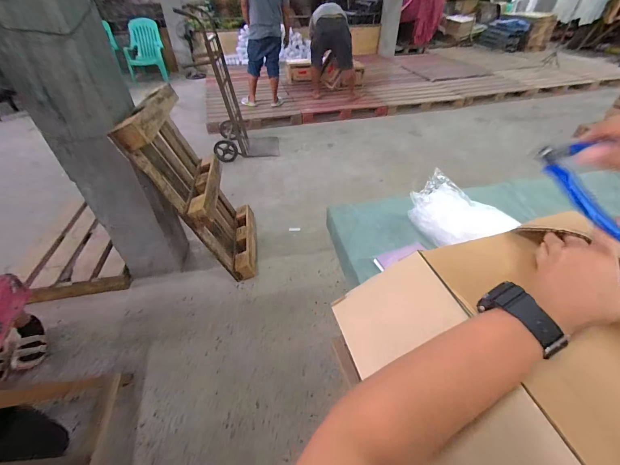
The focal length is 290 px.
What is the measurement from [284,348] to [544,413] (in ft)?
4.283

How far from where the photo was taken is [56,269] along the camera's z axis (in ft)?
5.562

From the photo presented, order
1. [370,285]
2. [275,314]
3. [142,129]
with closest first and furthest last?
[370,285], [142,129], [275,314]

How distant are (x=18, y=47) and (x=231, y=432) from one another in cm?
164.0

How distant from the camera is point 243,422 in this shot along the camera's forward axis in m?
1.225

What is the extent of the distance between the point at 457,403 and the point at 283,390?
49.01 inches

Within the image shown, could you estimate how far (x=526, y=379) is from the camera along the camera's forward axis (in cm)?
25.9

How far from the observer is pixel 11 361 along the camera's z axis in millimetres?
1316

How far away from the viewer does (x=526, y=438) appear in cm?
23.9

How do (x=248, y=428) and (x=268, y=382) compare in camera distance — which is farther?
(x=268, y=382)

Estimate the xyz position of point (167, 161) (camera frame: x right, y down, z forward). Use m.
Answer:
(-0.733, -0.366, 1.465)

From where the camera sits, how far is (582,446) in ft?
0.742

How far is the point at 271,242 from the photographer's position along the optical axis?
6.183ft

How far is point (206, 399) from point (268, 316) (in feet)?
1.575

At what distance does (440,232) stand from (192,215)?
1155 millimetres

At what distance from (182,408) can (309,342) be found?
0.624 metres

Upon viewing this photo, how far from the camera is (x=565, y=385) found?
0.837ft

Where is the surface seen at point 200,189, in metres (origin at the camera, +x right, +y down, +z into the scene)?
(-0.615, -0.239, 1.603)

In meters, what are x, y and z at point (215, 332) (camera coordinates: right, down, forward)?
(-0.501, 0.532, 1.513)

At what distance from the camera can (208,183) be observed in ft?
5.282

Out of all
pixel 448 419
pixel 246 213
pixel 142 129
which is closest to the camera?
pixel 448 419

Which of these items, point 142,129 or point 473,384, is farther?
point 142,129
